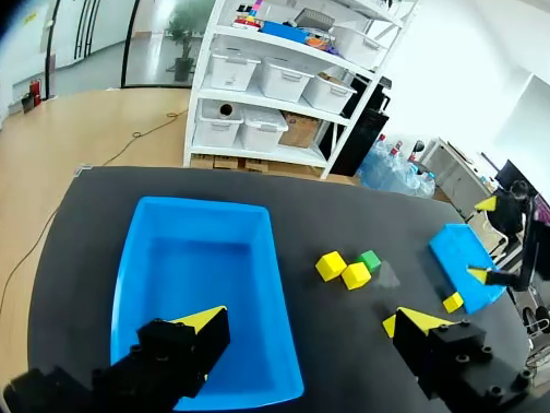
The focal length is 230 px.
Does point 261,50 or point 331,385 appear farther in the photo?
point 261,50

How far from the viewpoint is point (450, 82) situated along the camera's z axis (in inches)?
68.55

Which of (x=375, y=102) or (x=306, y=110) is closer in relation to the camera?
(x=306, y=110)

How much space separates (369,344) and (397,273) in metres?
0.171

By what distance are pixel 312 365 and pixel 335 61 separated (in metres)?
1.483

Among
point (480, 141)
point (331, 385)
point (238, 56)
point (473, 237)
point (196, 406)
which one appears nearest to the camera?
point (196, 406)

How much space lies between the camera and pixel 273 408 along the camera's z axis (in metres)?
0.180

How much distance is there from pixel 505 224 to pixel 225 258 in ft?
1.326

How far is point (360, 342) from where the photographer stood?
260mm

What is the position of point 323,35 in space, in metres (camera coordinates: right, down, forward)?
(0.266, -1.157, 1.206)

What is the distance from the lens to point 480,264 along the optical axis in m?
0.429

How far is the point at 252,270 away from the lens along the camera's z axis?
0.308m

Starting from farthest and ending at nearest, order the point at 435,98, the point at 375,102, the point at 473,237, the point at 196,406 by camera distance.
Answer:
the point at 435,98, the point at 375,102, the point at 473,237, the point at 196,406

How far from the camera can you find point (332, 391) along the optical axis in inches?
8.05

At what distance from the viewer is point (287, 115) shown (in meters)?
1.586

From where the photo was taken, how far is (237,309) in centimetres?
26.2

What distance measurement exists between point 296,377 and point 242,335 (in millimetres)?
98

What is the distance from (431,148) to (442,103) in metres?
0.637

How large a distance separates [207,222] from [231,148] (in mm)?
1335

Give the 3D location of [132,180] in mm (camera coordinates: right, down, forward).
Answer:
(-253, -50, 349)

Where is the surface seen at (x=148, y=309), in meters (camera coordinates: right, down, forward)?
(-0.157, 0.117, 0.226)

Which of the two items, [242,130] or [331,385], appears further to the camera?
[242,130]

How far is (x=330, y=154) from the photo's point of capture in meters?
1.819
